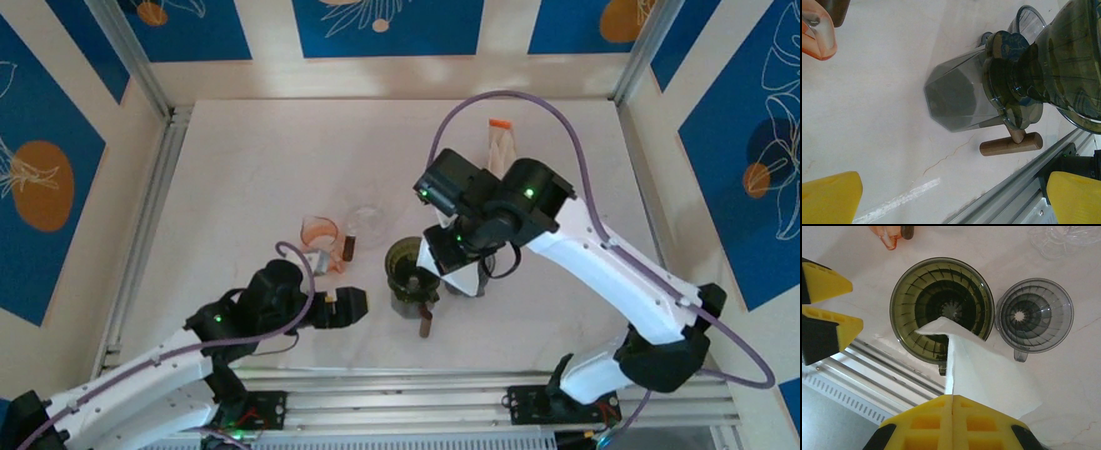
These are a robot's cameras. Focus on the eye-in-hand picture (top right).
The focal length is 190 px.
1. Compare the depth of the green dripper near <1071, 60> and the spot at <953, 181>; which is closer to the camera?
The green dripper near <1071, 60>.
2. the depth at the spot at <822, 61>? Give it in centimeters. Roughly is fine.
~16cm.
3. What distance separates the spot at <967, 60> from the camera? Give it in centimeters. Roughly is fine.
~18cm.
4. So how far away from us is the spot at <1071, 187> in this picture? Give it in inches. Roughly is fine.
~3in.
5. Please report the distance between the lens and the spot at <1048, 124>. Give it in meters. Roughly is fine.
~0.43m.
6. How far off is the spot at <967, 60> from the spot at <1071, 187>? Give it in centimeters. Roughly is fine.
~13cm.
